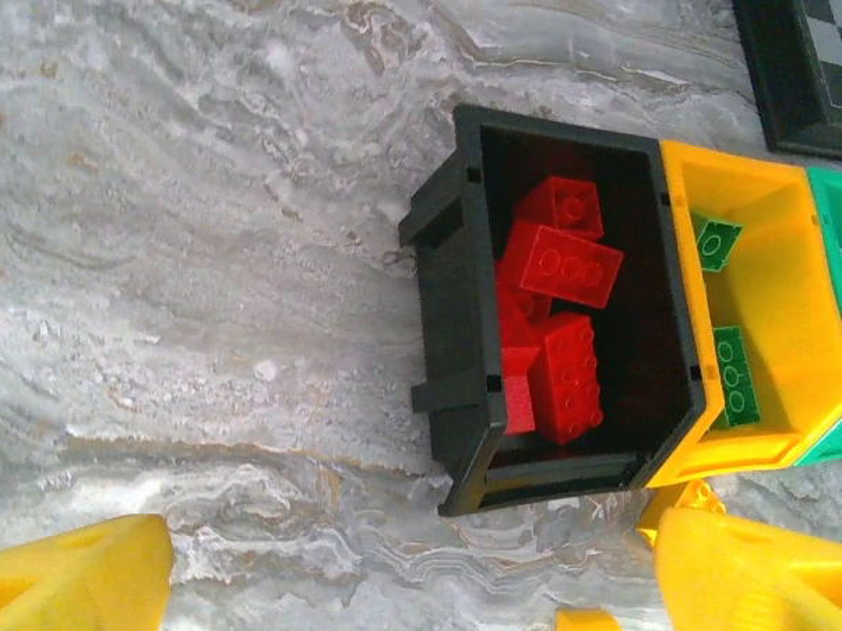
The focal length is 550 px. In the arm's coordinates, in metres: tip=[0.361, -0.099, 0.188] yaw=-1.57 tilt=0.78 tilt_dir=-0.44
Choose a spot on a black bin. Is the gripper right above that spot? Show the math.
Black bin: pixel (454, 279)
Going straight down, the gripper lands at: (262, 499)
Error right in the image ~ 0.074 m
Error up in the image ~ 0.098 m
Image right, in the arm's axes = (cos(yaw), sin(yaw)) = (cos(-1.57), sin(-1.57)) = (0.001, -1.000)
Image up, in the arm's axes = (-sin(yaw), cos(yaw)) = (1.000, 0.001)
Move = error right * image right + error up * image up = 0.074 * (0.001, -1.000) + 0.098 * (1.000, 0.001) = (0.098, -0.074) m
New position = tip + move = (0.361, -0.099) + (0.098, -0.074) = (0.459, -0.173) m
Distance to move = sqrt(0.098**2 + (-0.074)**2) = 0.123 m
Lined up (within 0.02 m)? 0.123 >= 0.02, so no
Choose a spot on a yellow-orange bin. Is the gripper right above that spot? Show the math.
Yellow-orange bin: pixel (775, 196)
Going straight down, the gripper lands at: (262, 499)
Error right in the image ~ 0.288 m
Error up in the image ~ 0.175 m
Image right, in the arm's axes = (cos(yaw), sin(yaw)) = (cos(-1.57), sin(-1.57)) = (0.001, -1.000)
Image up, in the arm's axes = (-sin(yaw), cos(yaw)) = (1.000, 0.001)
Move = error right * image right + error up * image up = 0.288 * (0.001, -1.000) + 0.175 * (1.000, 0.001) = (0.175, -0.288) m
New position = tip + move = (0.361, -0.099) + (0.175, -0.288) = (0.536, -0.387) m
Distance to move = sqrt(0.175**2 + (-0.288)**2) = 0.337 m
Lined up (within 0.02 m)? 0.337 >= 0.02, so no
